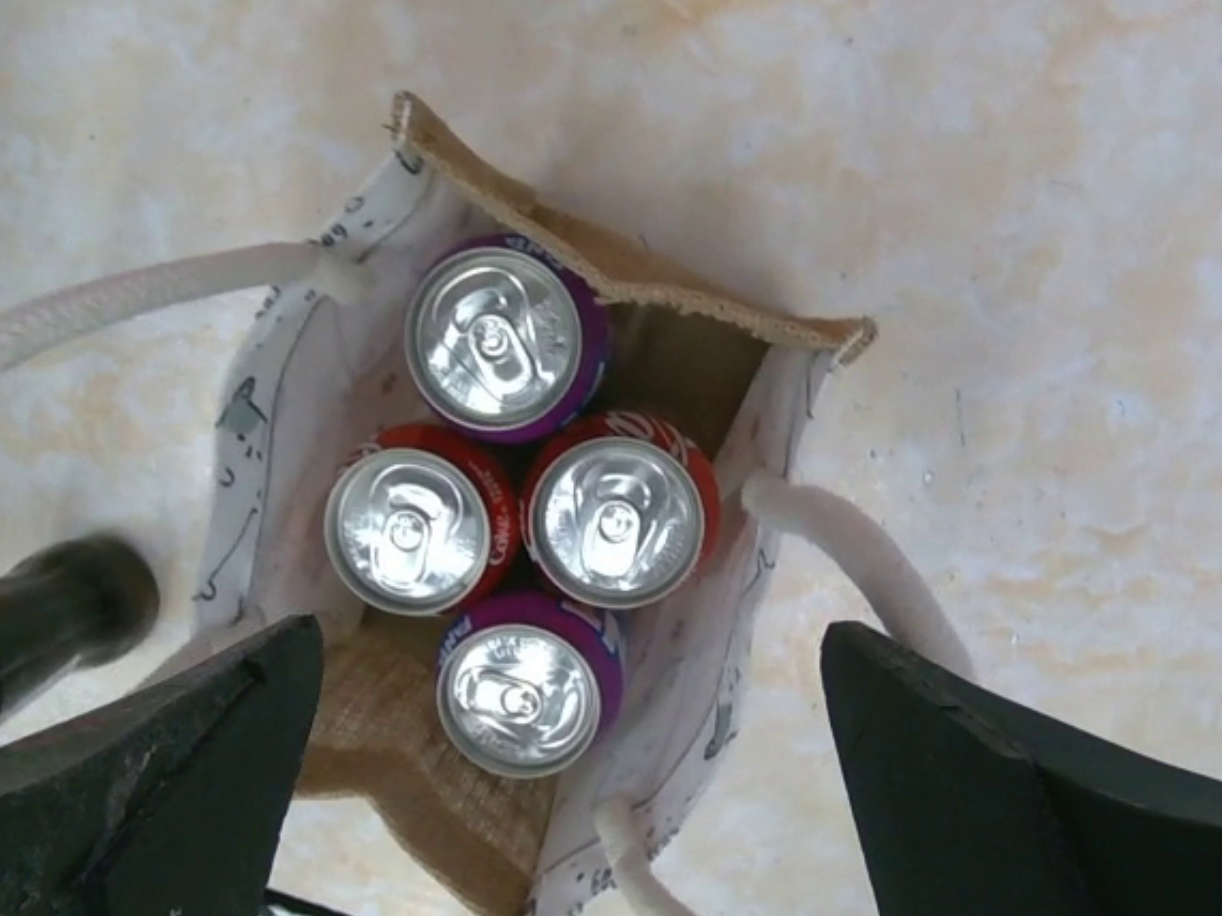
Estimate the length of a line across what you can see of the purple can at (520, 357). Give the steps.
Physical size ≈ 6.1 cm
Edge pixels: (415, 291), (585, 398)
Size in the image = √((585 - 415)² + (398 - 291)²) = 201 px
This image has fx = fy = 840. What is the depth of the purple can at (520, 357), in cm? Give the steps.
Distance = focal length × physical size / size in the image = 840 × 6.1 / 201 = 25.5 cm
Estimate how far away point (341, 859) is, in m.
0.423
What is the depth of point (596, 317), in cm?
25.6
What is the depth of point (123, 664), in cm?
41.3
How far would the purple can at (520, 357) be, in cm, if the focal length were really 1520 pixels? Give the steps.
Distance = focal length × physical size / size in the image = 1520 × 6.1 / 201 = 46.1 cm
